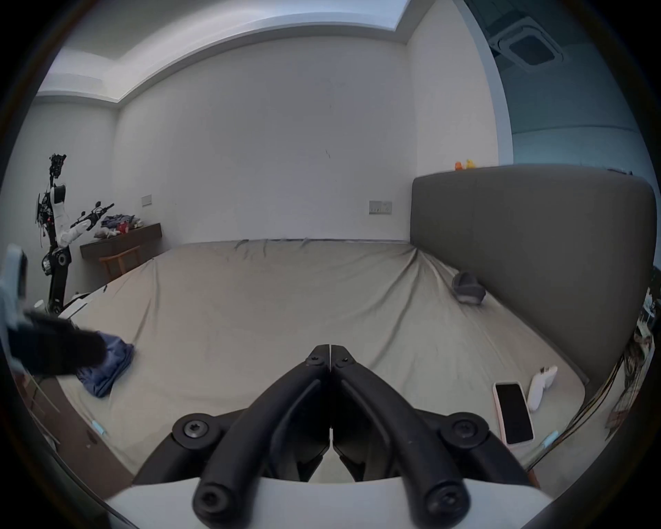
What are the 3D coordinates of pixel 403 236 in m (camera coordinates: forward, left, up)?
(1.482, -0.584, 0.223)

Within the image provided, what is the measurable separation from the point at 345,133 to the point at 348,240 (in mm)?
818

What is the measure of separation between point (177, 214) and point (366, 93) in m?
1.903

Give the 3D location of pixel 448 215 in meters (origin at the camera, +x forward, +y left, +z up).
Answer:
(0.872, -0.610, 0.252)

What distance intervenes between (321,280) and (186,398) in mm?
619

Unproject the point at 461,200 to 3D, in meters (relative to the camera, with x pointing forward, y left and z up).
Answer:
(0.750, -0.610, 0.299)

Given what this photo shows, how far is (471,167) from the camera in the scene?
2.231 ft

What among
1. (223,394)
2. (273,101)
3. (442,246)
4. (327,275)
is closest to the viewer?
(223,394)

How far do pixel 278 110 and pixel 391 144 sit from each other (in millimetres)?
898

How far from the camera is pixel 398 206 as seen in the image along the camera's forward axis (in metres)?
1.407

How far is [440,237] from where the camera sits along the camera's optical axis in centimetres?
97.8

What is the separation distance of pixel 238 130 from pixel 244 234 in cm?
85.8

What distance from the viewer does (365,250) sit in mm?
1193

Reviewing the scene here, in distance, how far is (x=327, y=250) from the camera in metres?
1.200

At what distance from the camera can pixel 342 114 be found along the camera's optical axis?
117.2 centimetres

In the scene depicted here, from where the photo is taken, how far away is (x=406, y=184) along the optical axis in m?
1.347

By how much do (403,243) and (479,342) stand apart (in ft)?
3.516

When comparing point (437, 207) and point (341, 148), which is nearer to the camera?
point (437, 207)

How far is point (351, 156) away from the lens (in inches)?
50.67

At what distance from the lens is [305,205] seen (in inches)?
55.35

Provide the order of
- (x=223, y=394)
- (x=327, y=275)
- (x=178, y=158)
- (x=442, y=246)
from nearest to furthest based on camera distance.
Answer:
(x=223, y=394), (x=327, y=275), (x=442, y=246), (x=178, y=158)

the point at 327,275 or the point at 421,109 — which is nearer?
the point at 327,275

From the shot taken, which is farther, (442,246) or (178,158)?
(178,158)
